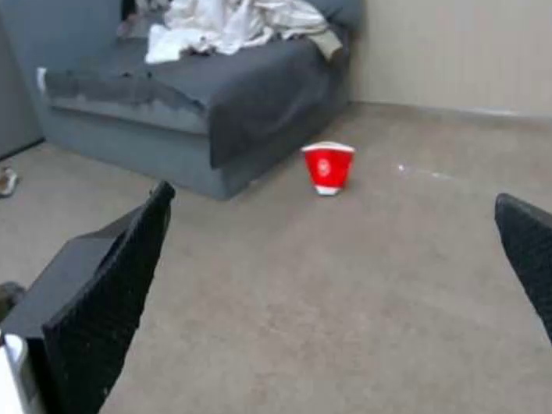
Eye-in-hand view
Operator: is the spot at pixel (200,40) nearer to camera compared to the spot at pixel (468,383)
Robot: Nope
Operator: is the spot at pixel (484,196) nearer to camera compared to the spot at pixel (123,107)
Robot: Yep
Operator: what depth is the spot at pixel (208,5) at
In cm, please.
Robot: 137 centimeters
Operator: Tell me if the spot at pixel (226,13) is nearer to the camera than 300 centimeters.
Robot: Yep
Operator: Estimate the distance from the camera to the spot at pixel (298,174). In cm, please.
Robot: 123 centimeters
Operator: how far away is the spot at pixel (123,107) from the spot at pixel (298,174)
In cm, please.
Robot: 62 centimeters
